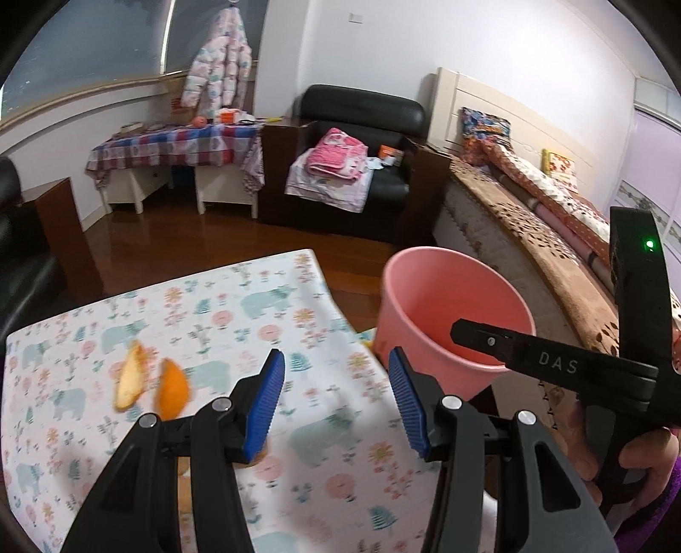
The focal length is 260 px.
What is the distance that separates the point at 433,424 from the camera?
0.228 ft

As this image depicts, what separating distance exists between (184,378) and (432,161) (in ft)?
4.094

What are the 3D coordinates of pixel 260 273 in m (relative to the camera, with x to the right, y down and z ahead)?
(-0.100, -0.020, 0.329)

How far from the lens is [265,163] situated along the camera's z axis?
1.137 metres

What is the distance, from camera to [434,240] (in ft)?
4.423

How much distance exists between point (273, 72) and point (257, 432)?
77.42 inches

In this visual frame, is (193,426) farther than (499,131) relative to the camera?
No

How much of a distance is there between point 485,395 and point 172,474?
896 mm

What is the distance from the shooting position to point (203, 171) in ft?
3.982

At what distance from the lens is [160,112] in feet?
4.506

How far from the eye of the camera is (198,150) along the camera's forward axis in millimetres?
1082

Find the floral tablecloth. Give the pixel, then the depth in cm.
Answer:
[213, 311], 27.8 cm

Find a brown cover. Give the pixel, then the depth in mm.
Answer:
(532,238), 620 mm

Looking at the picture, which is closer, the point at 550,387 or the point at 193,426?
the point at 193,426

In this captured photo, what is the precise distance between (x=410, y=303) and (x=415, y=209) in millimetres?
944

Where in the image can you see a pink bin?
[451,315]

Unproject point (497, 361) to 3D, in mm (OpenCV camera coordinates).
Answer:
(241, 109, 334)

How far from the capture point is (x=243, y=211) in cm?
147.1

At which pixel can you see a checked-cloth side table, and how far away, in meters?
[179,145], 1.052 meters

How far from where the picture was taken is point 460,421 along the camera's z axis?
0.212 feet

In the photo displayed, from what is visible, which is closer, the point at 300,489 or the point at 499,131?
the point at 300,489
